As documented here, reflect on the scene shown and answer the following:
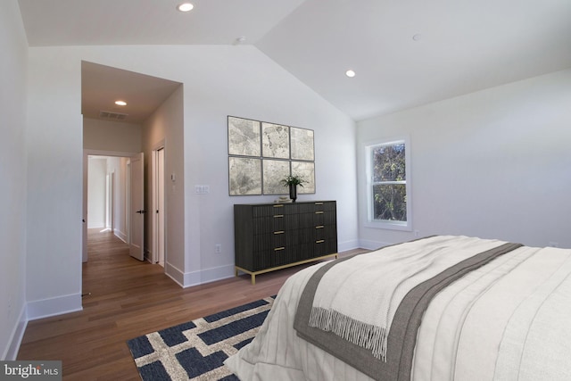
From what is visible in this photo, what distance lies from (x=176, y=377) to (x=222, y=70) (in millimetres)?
3568

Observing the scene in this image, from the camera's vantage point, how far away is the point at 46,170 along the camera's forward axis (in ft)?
8.98

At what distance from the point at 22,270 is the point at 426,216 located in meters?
5.19

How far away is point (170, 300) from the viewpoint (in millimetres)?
3068

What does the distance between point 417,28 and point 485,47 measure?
869 millimetres

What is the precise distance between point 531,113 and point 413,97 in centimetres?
152

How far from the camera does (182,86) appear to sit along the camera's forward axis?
3574 millimetres

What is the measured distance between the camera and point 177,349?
2055mm

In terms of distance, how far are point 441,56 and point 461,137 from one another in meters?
1.35

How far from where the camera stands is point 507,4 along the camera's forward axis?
2660 millimetres

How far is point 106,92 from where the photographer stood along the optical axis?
376cm

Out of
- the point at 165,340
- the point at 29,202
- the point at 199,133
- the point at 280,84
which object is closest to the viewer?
the point at 165,340

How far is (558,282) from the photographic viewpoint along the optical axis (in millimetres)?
1255

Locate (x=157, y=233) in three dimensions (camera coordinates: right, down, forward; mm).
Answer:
(-2209, 739, 4777)

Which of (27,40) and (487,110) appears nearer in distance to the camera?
(27,40)

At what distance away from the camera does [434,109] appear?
4.53 meters

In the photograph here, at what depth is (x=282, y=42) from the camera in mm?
3867

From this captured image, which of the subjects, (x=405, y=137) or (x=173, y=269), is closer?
(x=173, y=269)

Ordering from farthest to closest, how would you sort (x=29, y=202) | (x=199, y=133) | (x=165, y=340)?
(x=199, y=133), (x=29, y=202), (x=165, y=340)

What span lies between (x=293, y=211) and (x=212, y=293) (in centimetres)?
150

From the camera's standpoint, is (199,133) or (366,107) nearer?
(199,133)

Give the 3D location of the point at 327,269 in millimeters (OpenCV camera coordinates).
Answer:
(240, 450, 1569)

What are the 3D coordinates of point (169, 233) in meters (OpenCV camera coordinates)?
(-1.64, 0.61, 3.94)
